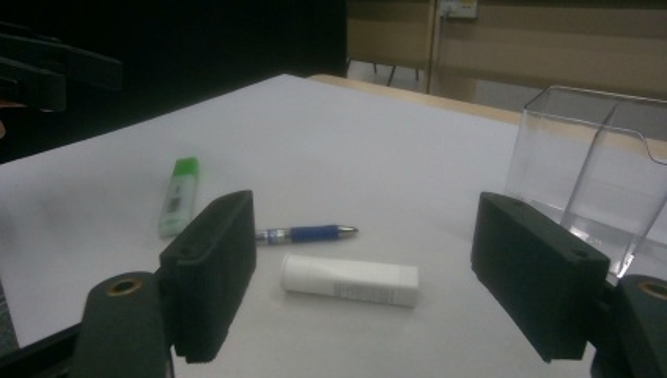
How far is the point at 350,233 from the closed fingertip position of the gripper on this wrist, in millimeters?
170

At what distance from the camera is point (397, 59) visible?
72.26 inches

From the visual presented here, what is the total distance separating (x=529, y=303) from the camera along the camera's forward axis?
7.6 cm

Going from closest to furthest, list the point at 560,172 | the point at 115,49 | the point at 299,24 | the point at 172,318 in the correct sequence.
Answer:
the point at 172,318
the point at 560,172
the point at 115,49
the point at 299,24

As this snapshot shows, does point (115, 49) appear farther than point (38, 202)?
Yes

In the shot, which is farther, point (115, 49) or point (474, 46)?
point (474, 46)

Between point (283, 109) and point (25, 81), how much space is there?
13.56 inches

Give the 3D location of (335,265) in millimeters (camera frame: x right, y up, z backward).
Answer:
(2, -49, -225)

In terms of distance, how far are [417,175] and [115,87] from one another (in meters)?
0.291

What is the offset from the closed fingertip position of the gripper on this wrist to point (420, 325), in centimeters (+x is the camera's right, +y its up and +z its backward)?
(4.6, -7.5, -9.8)

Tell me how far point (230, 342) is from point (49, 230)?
22.9cm

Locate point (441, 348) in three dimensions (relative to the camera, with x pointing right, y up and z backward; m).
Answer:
(0.063, -0.092, -0.197)

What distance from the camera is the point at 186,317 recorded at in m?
0.067

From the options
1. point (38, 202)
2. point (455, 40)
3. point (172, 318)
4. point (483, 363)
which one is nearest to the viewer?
point (172, 318)

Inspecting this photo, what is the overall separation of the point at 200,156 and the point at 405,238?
0.272 meters

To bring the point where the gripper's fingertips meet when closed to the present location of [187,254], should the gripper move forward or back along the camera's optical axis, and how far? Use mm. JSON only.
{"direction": "back", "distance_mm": 46}

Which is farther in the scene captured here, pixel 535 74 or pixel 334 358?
pixel 535 74

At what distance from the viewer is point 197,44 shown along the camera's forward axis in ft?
3.015

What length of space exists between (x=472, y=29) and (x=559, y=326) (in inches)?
69.18

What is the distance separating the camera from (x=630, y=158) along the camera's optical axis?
7.64 inches

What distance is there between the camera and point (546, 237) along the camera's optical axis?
0.072m

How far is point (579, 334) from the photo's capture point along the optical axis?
6.8 centimetres

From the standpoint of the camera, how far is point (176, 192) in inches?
12.61

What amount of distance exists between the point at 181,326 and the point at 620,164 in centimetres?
24.3

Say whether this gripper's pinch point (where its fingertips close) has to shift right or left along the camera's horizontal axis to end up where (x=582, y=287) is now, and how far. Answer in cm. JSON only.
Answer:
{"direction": "right", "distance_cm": 3.9}

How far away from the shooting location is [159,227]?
0.289 m

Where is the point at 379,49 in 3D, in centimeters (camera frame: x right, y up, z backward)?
(26.3, 77.5, -187.7)
